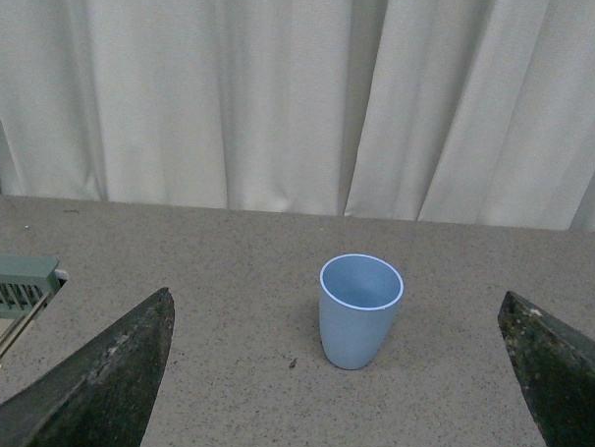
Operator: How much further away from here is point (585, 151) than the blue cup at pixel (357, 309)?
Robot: 26.0 cm
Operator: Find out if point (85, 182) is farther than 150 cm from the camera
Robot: no
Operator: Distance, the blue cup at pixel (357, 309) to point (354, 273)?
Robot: 7.9 cm
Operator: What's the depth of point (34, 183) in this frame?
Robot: 67.4 cm
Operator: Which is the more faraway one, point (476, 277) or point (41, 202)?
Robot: point (41, 202)
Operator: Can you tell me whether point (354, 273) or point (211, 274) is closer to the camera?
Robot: point (354, 273)
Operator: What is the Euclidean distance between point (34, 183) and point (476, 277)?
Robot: 73.5 cm
